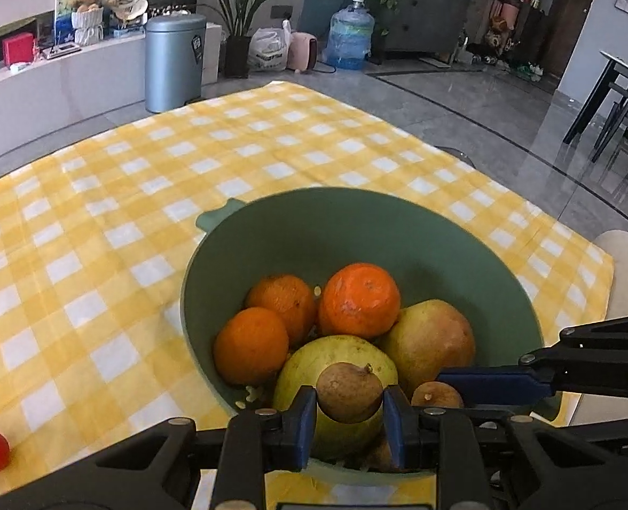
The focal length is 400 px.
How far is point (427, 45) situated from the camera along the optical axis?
2.90 metres

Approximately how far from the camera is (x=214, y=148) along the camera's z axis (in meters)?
0.46

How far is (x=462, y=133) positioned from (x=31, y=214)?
1907 mm

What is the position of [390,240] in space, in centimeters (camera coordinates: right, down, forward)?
(5.5, -1.1, 28.5)

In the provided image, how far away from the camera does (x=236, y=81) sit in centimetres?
187.8

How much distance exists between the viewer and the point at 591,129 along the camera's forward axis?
9.253ft

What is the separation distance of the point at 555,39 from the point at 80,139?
5.95 meters

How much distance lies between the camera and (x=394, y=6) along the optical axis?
92.51 inches

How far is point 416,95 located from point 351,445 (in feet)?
7.72

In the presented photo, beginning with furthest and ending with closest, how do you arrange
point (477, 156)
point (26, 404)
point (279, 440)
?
1. point (477, 156)
2. point (26, 404)
3. point (279, 440)

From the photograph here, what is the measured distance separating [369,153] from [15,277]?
0.42 m

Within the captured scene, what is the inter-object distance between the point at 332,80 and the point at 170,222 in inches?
80.24

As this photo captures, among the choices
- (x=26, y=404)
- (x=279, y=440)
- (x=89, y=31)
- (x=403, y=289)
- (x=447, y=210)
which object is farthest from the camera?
(x=89, y=31)

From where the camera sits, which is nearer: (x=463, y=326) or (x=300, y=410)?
(x=300, y=410)

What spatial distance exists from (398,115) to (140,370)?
6.120ft

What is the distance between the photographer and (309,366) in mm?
191

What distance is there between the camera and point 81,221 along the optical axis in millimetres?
331

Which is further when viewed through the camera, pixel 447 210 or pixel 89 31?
pixel 89 31

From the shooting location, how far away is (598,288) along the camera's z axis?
1.249 ft

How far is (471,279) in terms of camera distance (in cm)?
25.8

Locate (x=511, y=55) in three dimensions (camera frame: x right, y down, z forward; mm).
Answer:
(2536, -2771, 4393)

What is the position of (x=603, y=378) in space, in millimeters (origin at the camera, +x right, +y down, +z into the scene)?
(118, 48, 126)

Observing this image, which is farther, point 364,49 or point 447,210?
point 364,49
